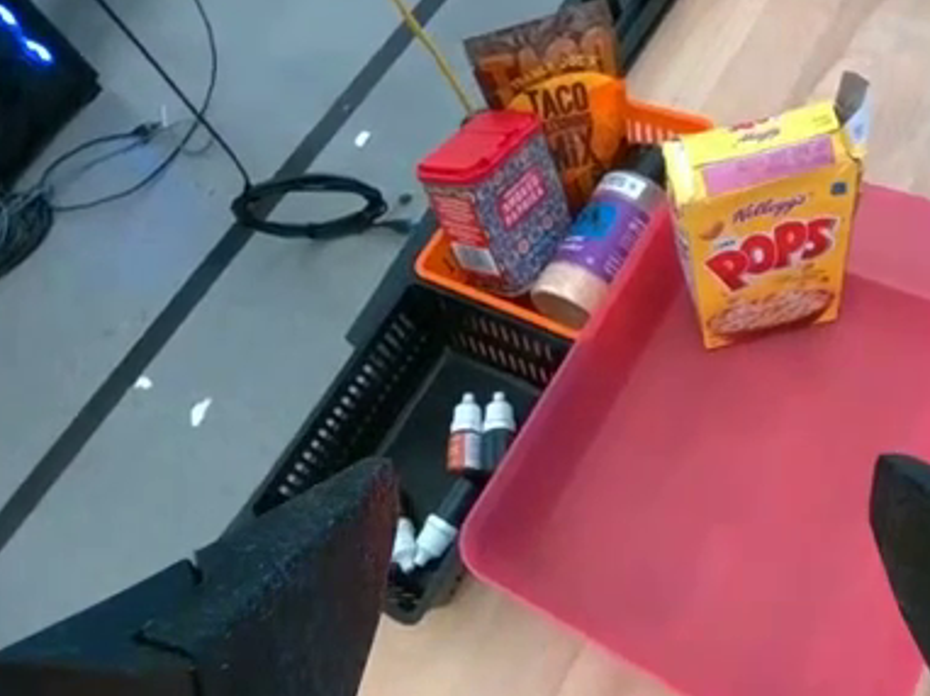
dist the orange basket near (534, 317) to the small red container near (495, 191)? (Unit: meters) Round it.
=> 0.07
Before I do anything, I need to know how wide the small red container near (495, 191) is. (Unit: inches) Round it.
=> 3
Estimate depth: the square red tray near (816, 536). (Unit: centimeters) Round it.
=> 37
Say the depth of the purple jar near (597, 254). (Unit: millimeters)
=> 420
